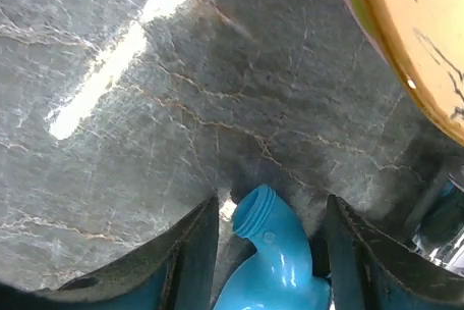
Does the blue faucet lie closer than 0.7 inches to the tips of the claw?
no
